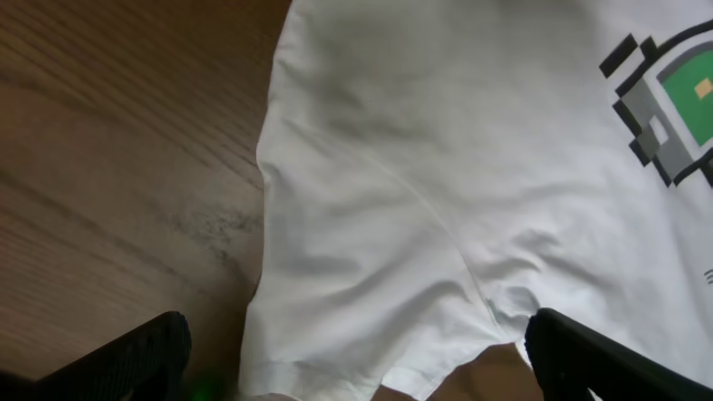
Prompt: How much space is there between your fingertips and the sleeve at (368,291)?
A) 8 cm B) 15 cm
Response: B) 15 cm

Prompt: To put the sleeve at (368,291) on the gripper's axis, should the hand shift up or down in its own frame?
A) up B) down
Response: B) down

